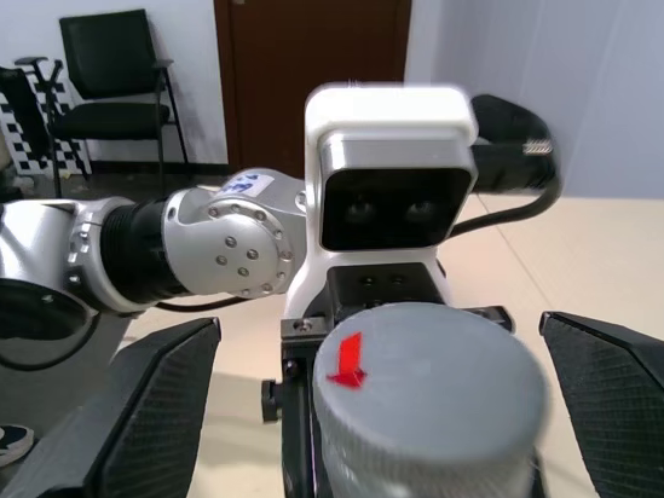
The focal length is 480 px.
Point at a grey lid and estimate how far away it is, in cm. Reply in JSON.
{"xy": [451, 395], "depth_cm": 8.3}
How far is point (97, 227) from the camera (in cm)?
24.1
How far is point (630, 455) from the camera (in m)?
0.074
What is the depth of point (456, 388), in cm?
8.5
